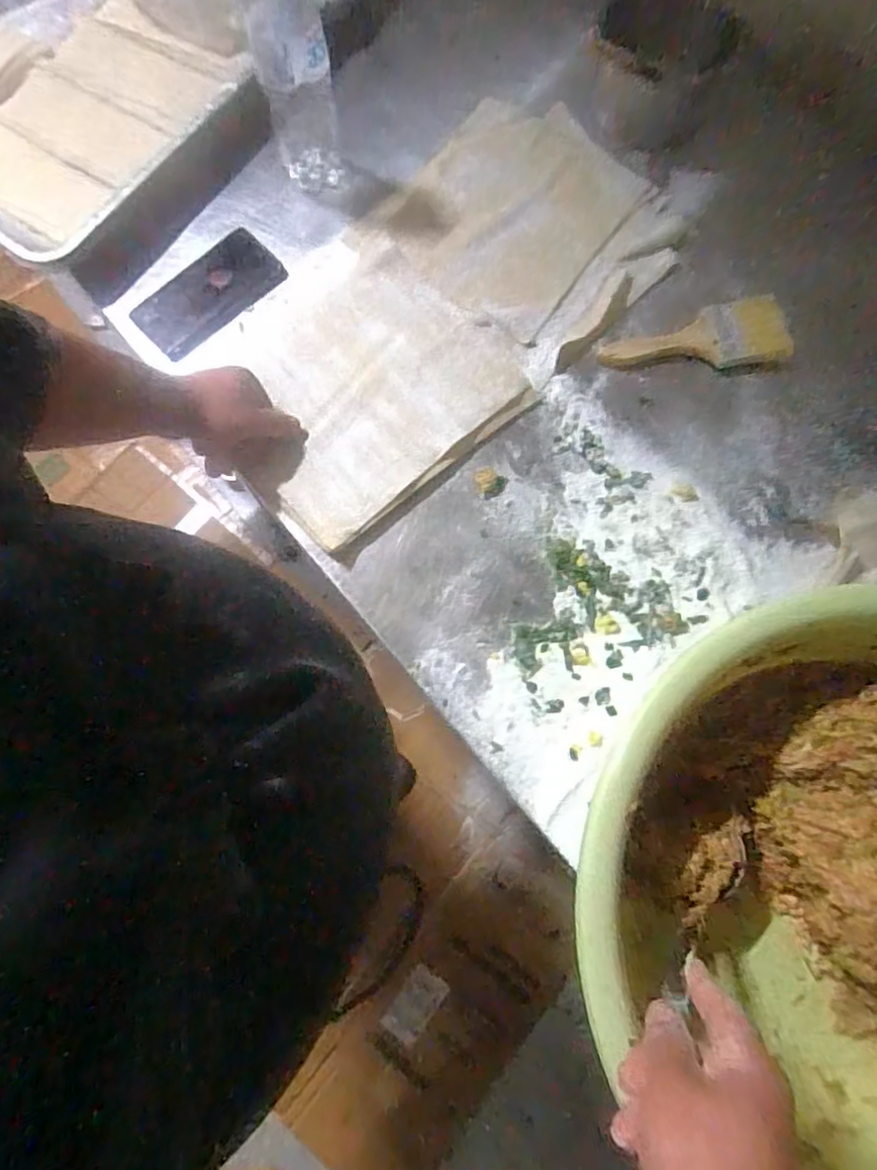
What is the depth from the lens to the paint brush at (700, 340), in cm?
67.2
